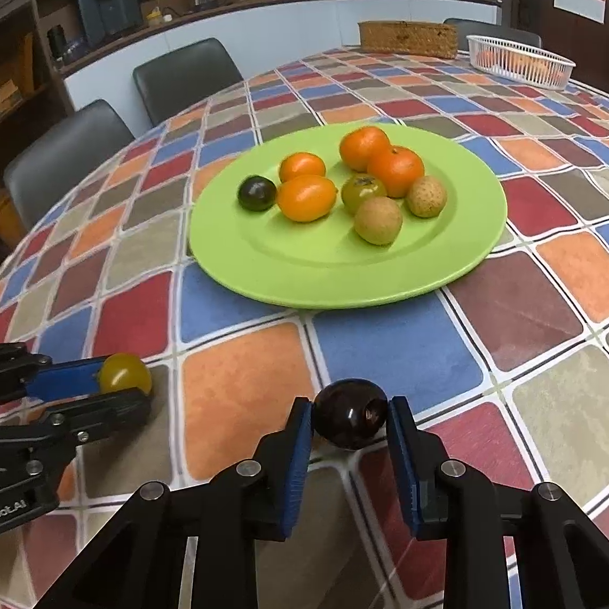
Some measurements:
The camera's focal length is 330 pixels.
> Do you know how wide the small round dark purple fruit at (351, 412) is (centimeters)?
2.6 cm.
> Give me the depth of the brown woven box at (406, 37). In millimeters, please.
603 mm.
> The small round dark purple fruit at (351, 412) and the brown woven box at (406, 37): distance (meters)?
0.905 m.
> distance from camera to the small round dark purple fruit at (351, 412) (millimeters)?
112 mm.
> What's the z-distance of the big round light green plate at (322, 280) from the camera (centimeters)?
16.6 cm.
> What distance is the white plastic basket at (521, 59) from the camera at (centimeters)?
46.2 cm.
